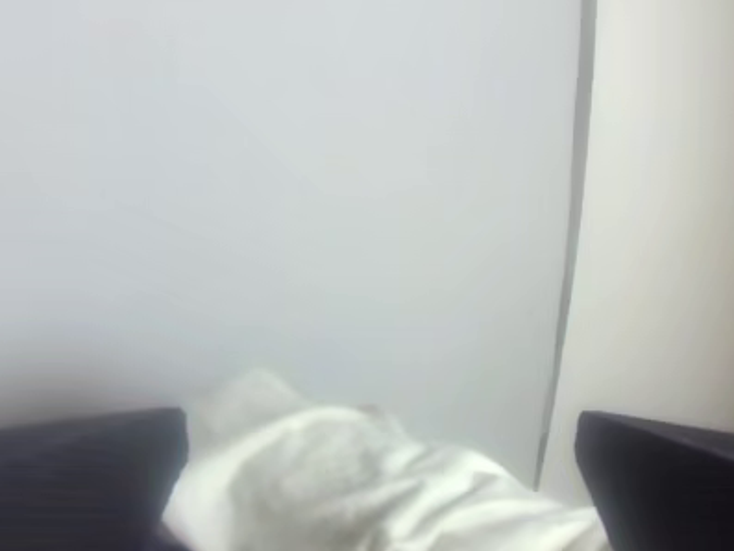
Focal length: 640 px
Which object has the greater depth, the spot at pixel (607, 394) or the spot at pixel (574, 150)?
The spot at pixel (607, 394)
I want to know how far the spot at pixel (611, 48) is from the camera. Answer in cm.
66.1 centimeters
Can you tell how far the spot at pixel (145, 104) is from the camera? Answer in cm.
50.7 centimeters
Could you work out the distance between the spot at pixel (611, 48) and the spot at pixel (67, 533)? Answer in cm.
73.3 centimeters
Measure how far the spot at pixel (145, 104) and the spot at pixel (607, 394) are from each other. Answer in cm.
73.3 centimeters
